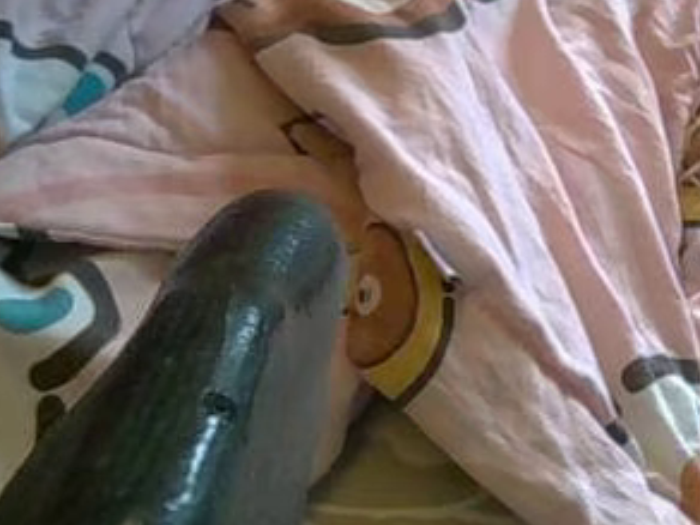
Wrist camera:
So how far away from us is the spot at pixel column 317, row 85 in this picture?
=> 39.9 cm
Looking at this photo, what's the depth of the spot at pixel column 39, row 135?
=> 42.5 cm
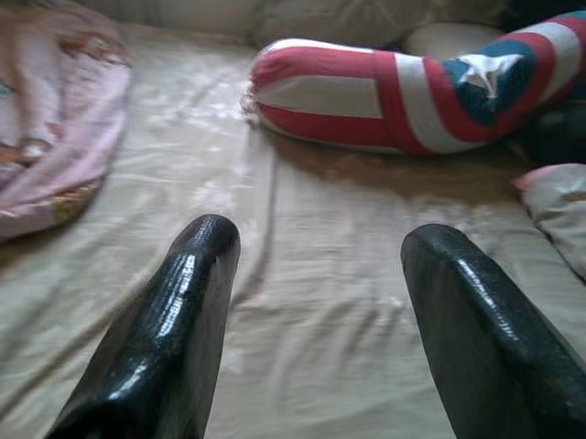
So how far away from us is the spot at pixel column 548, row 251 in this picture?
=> 67.0 cm
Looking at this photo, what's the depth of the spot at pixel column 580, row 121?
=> 77.4 cm
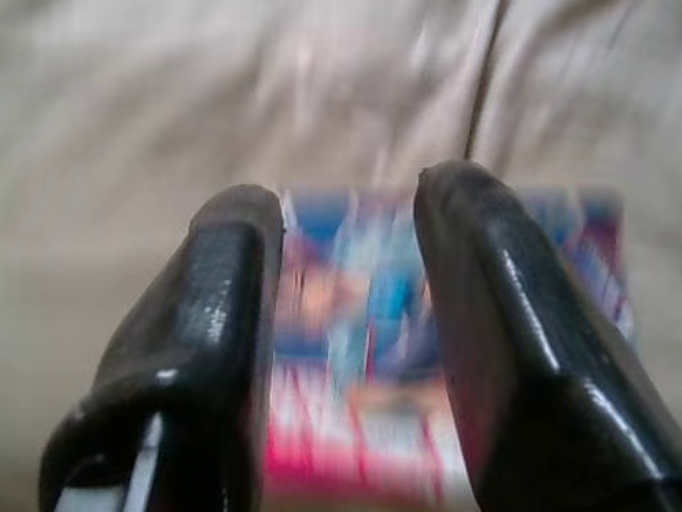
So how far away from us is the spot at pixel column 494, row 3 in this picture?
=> 37.3 cm
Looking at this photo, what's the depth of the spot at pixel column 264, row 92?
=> 35.8 cm
